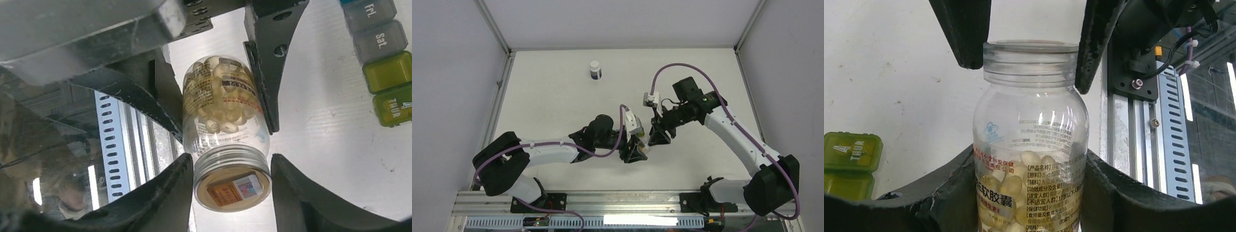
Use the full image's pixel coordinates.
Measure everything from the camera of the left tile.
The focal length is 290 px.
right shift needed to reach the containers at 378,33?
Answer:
yes
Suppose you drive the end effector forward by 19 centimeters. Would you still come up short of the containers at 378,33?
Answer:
no
